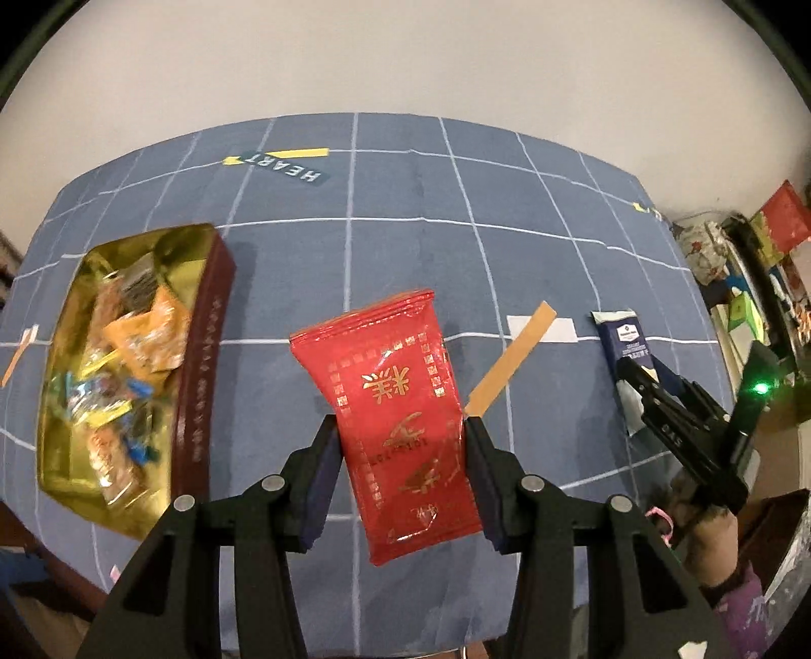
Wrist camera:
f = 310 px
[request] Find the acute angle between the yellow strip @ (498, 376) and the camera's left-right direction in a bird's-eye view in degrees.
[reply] 47°
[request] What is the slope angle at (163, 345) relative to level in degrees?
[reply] 53°
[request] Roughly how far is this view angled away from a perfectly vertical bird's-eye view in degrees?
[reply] 26°
